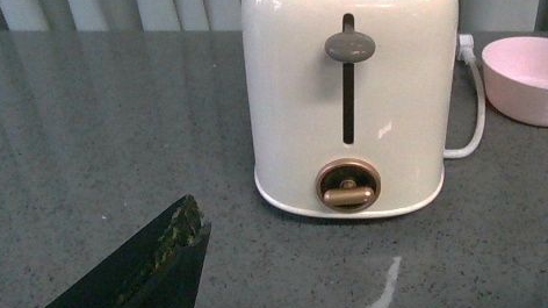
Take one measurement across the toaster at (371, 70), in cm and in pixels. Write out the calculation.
True span ≈ 11.7 cm
Edges: (246, 70), (452, 70)
Span in the image = 452 - 246 = 206 px
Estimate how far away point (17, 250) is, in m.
0.291
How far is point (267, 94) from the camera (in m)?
0.263
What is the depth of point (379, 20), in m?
0.236
